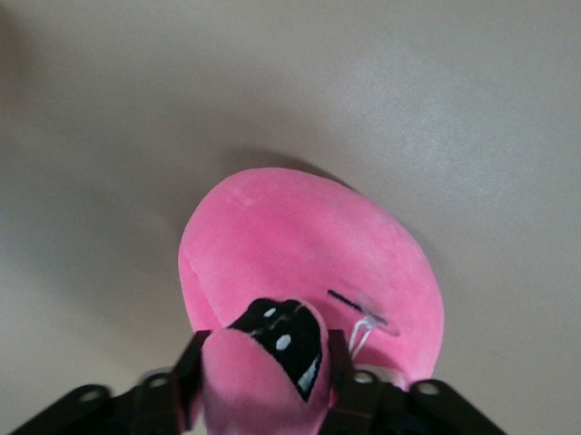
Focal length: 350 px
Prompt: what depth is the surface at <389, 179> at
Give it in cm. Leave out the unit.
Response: 26.7

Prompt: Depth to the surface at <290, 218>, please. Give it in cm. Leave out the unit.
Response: 21.6

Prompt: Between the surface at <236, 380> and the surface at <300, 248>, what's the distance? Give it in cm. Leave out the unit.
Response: 10.3

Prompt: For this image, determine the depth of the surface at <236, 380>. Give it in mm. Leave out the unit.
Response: 113

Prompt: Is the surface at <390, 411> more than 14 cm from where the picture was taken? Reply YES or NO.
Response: NO.

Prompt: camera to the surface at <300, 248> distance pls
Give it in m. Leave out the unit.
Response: 0.208

